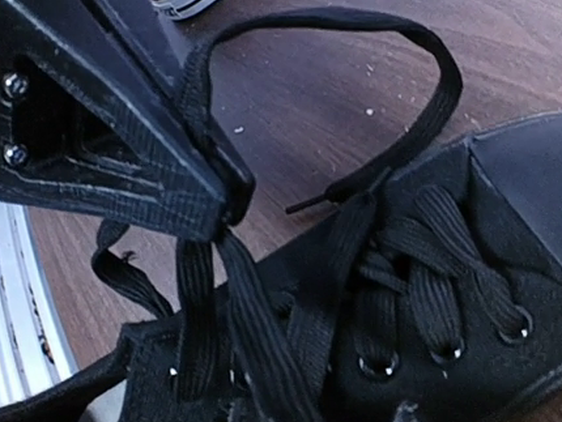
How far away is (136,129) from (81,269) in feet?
0.622

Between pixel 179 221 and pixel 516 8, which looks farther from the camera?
pixel 516 8

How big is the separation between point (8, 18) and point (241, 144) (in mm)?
150

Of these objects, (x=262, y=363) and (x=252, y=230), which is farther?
(x=252, y=230)

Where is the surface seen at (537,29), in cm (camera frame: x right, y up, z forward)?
(11.8, 8.3, 16.9)

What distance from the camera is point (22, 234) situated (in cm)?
30.4

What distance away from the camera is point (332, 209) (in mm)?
182

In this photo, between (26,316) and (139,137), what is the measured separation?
235 mm

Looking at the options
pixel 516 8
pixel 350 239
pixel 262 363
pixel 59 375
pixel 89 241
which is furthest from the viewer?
pixel 89 241

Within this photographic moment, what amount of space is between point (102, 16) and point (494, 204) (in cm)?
11.2

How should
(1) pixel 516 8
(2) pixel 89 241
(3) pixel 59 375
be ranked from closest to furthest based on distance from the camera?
(1) pixel 516 8, (3) pixel 59 375, (2) pixel 89 241

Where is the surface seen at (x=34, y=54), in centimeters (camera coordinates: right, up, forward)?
(-5.7, 3.5, 8.6)

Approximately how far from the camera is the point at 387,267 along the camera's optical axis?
0.352ft

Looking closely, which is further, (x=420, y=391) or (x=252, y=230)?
(x=252, y=230)

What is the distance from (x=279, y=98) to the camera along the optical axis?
0.748 ft

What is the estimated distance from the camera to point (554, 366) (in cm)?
8.7

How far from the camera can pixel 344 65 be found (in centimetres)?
21.6

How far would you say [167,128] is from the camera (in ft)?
0.295

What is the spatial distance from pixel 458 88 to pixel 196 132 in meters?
0.128

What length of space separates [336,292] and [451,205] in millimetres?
38

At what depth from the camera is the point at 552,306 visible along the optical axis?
0.289 feet

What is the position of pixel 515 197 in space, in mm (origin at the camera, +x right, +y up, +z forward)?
(62, 3, 106)

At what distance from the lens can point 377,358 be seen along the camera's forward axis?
97mm
